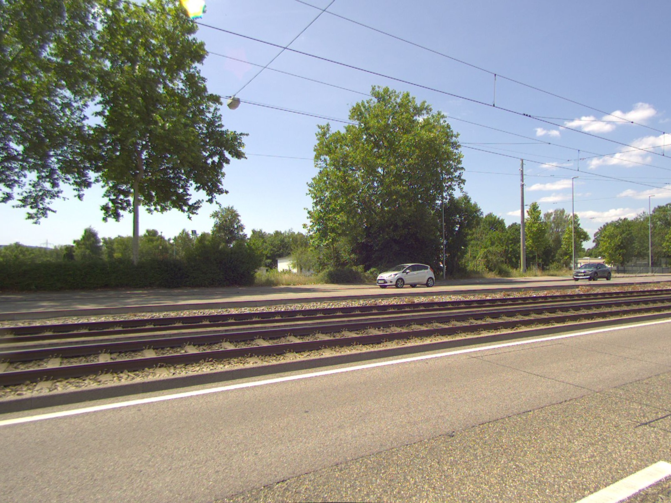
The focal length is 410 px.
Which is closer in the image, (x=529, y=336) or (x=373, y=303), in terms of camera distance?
(x=529, y=336)

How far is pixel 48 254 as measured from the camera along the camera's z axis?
846 inches

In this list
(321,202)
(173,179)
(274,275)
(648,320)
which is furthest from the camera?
(321,202)

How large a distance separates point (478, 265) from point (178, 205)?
28.0 m

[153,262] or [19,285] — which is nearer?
[19,285]

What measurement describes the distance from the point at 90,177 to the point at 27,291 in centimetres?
886

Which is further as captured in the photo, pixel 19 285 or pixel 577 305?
pixel 19 285

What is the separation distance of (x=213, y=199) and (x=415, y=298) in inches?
615

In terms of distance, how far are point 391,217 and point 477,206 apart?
10.3 meters

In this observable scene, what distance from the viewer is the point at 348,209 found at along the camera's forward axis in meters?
30.9

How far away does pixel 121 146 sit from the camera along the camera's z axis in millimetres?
20399

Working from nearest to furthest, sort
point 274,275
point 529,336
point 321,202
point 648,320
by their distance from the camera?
1. point 529,336
2. point 648,320
3. point 274,275
4. point 321,202

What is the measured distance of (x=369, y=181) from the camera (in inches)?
1299

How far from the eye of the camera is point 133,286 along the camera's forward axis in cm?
2175

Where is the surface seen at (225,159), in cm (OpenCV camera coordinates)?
(-650, -523, 2446)

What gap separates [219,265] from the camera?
2535 cm

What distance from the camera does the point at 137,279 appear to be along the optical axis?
22690mm

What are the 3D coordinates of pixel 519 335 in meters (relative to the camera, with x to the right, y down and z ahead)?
(3.43, 1.51, 7.66)

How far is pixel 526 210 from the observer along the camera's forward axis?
159 ft

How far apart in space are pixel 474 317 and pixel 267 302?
6.23 metres

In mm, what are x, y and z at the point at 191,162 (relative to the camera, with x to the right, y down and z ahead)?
(-8594, -5091, 24780)

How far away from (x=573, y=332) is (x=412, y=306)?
193 inches

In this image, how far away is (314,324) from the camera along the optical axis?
8968 mm
